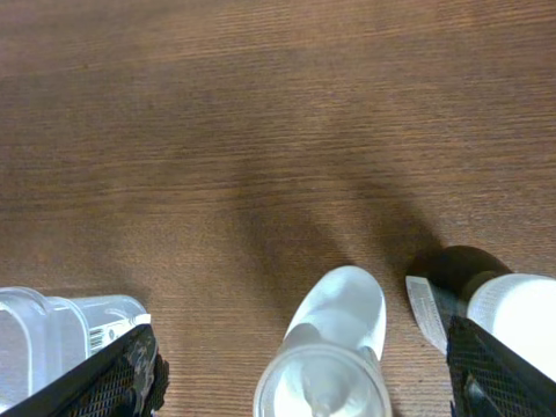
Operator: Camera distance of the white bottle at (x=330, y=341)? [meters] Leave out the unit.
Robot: 0.089
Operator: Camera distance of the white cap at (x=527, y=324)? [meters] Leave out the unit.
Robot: 0.103
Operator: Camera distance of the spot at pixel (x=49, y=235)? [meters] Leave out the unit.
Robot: 0.249
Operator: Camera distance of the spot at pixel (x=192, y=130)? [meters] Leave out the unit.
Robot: 0.246
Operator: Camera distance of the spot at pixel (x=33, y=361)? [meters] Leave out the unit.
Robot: 0.134
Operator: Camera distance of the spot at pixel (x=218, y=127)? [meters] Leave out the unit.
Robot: 0.243
